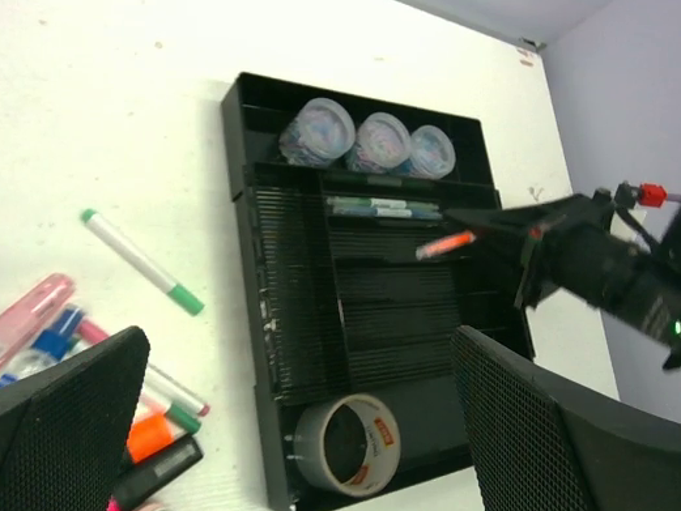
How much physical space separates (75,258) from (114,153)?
0.100 m

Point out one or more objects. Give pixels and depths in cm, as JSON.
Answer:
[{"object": "tape roll", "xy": [348, 446], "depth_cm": 47.2}, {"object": "pink highlighter", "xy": [18, 323], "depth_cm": 34.8}]

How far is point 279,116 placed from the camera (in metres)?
0.531

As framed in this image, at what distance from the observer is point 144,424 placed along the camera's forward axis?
14.69 inches

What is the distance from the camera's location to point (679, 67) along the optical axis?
0.740 metres

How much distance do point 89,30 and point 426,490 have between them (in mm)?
543

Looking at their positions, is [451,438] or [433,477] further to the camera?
[451,438]

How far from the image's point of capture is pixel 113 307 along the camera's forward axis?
0.397 metres

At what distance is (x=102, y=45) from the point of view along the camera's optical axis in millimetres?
456

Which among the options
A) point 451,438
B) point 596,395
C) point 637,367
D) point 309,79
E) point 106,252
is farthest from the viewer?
point 637,367

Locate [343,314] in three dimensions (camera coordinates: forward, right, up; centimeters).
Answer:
(50.8, 0.2, -5.9)

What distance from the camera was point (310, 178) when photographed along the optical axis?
49.5 cm

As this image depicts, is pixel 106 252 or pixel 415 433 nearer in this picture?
pixel 106 252

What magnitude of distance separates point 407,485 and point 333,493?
0.075 meters

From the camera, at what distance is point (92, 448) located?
11.2 centimetres

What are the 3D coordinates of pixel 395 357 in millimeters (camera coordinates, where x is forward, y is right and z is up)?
(527, 57, -106)

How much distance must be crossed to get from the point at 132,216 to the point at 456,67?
1.687 ft

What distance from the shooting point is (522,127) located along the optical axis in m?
0.785
